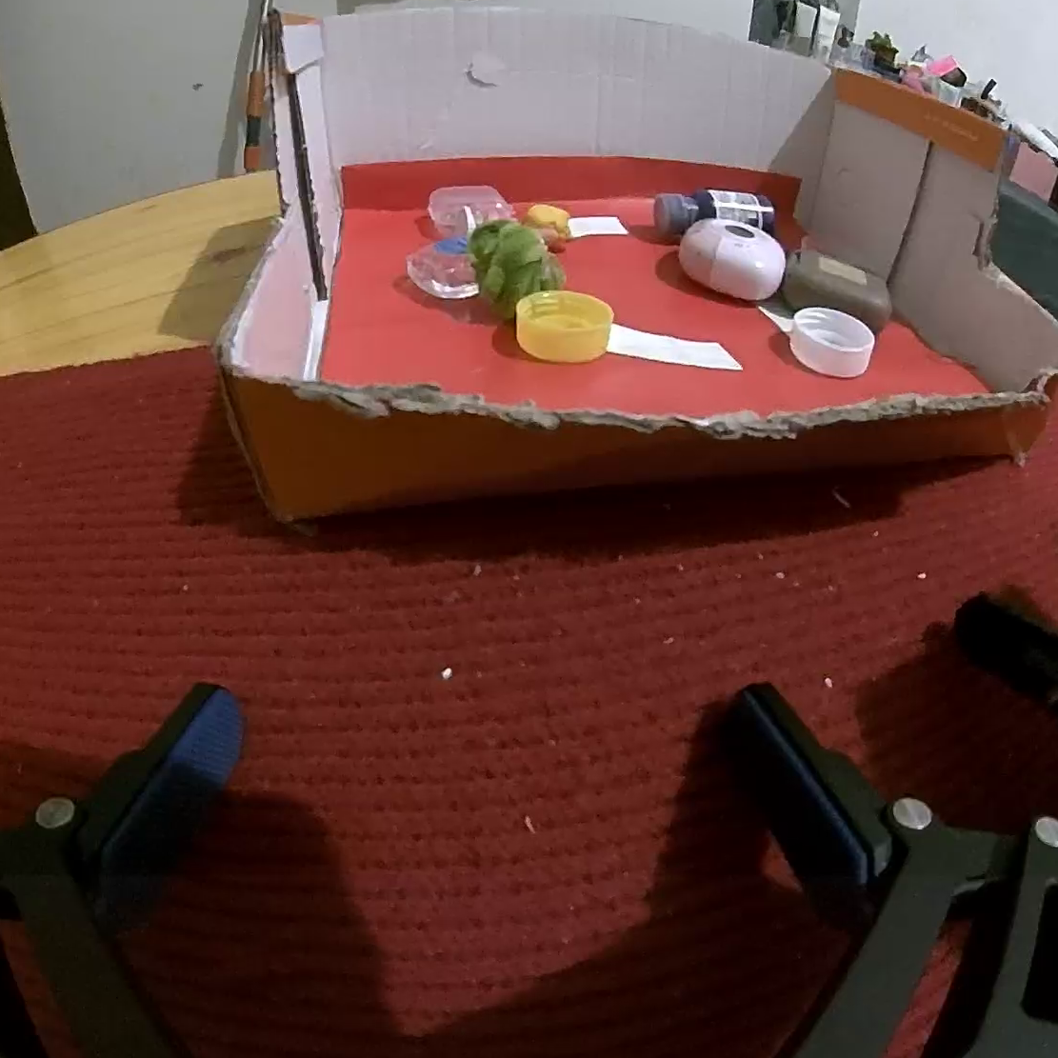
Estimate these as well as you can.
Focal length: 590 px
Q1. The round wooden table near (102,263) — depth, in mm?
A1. The camera is 271 mm from the round wooden table near (102,263).

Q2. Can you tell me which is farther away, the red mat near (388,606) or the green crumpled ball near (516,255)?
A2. I think the green crumpled ball.

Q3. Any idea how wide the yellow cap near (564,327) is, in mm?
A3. 30 mm or so.

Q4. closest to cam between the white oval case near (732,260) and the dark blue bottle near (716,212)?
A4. The white oval case is closer to the camera.

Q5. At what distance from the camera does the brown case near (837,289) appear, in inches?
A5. 7.4 in from the camera.

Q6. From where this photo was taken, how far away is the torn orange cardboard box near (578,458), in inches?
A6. I'd say 4.6 in.

